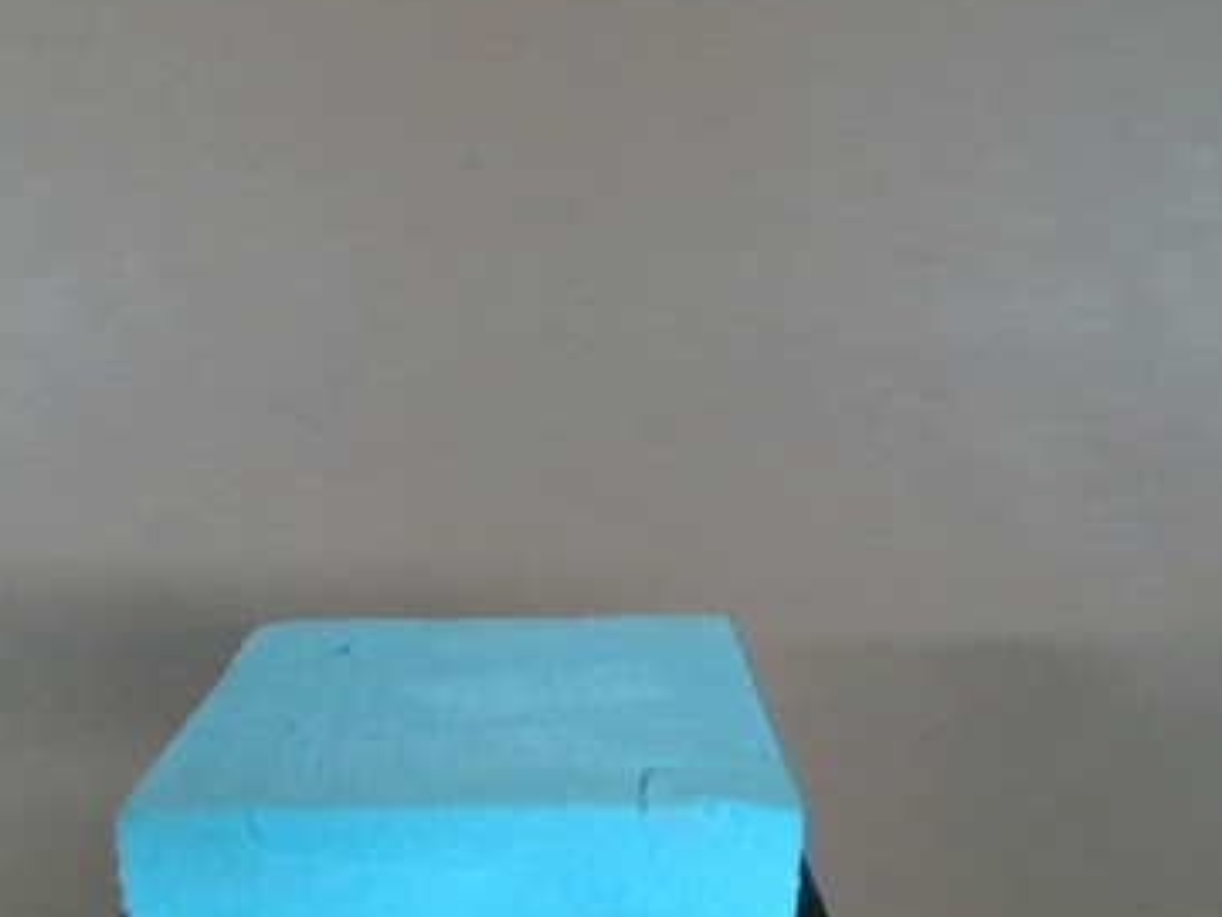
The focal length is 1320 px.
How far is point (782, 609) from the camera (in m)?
0.29
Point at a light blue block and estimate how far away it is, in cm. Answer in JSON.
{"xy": [466, 871], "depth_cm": 12.2}
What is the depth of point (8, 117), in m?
0.31
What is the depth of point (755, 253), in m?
0.29
